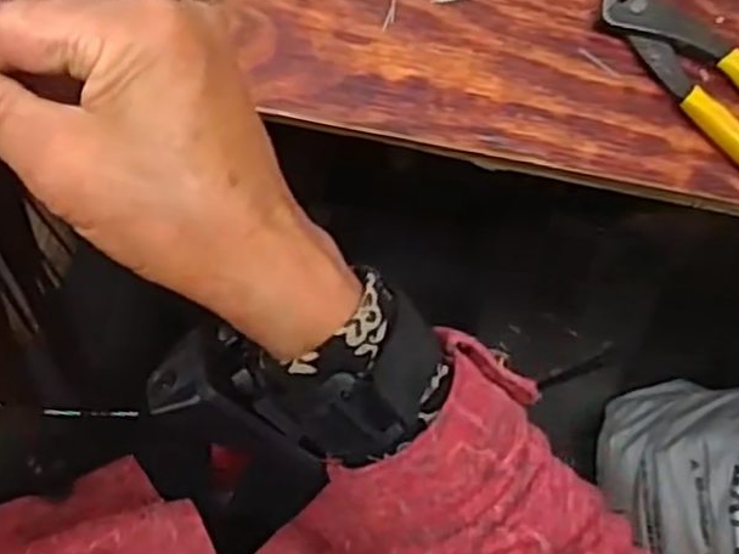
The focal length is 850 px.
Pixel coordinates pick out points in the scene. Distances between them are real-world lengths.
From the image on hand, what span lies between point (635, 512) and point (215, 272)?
2.794 ft

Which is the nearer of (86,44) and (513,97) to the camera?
(86,44)

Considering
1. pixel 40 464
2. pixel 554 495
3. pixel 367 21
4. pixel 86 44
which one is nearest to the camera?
pixel 86 44

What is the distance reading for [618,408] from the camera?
1.136 metres

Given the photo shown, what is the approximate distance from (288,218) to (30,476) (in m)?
0.318

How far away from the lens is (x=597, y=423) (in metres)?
1.171

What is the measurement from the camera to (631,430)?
102.8 cm

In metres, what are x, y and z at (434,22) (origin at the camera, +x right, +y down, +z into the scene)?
(0.031, -0.122, 0.407)

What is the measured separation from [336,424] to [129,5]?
0.461ft

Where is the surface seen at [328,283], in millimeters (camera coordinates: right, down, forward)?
(-13, 2, 259)

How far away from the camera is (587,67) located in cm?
41.5

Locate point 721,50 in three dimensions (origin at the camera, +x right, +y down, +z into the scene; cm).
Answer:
(17.0, -11.0, 41.5)

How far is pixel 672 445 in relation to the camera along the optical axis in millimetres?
920

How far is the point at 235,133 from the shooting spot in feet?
0.823

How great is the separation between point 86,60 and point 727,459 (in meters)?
0.765

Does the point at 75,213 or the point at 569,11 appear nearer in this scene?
the point at 75,213

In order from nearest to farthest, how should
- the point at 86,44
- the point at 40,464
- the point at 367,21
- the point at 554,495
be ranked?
the point at 86,44
the point at 554,495
the point at 367,21
the point at 40,464

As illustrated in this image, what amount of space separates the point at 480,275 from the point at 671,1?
79.4 centimetres

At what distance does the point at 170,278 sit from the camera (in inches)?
9.78

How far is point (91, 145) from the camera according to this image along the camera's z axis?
0.791 feet

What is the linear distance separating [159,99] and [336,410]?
0.108 m

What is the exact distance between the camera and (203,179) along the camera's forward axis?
241 mm

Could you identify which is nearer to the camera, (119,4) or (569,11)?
(119,4)
